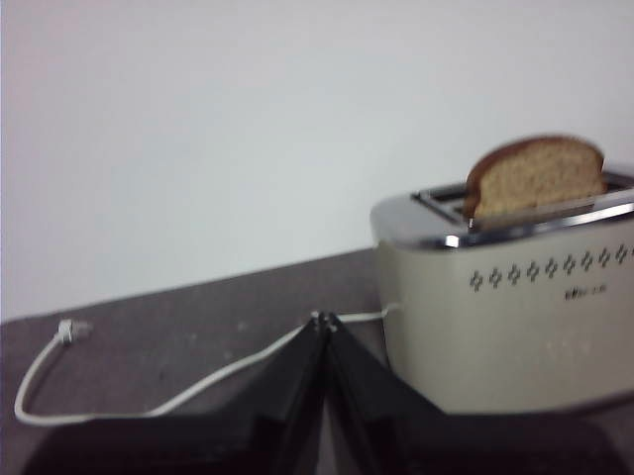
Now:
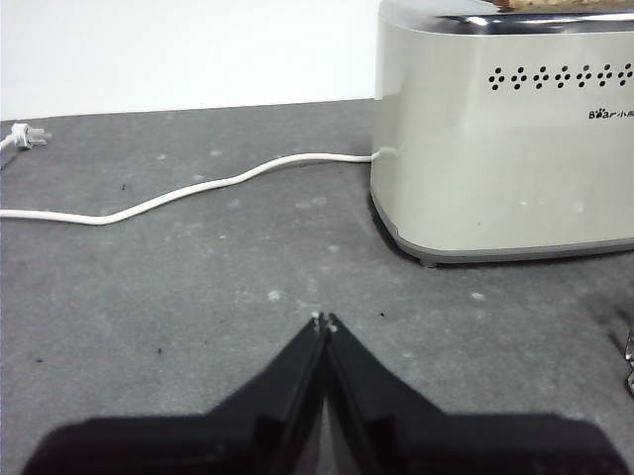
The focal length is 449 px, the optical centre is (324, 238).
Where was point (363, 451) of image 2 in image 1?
on the gripper
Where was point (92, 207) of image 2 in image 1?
[135, 402]
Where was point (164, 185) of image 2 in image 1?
[198, 369]
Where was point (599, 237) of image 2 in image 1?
[607, 391]
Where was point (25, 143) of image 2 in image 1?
[70, 340]
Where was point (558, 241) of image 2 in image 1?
[569, 402]
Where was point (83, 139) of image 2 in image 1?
[122, 325]
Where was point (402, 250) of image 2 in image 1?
hidden
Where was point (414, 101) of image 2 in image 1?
[412, 298]
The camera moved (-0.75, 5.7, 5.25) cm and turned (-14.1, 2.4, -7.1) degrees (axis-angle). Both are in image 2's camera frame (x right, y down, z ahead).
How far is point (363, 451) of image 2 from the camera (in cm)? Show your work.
Match in image 1: it moves with the camera, so can't triangulate
Depth: about 7.6 cm
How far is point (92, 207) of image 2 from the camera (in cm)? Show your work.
Match in image 1: (135, 402)
Lens distortion: small
Without the rotation = (135, 402) rotated by (14.1, -2.4, 7.1) degrees = (111, 263)
Shift in y = 263 - 207 = 56 px
Pixels from centre = 263 - 238 = 25 px
Depth = (focal length * move down - pixels from centre * move ahead) / shift = (449 * 5.7 - 25 * 5.25) / 56 = (2559.3 - 131.25) / 56 = 2428.05 / 56 = 43.4 cm
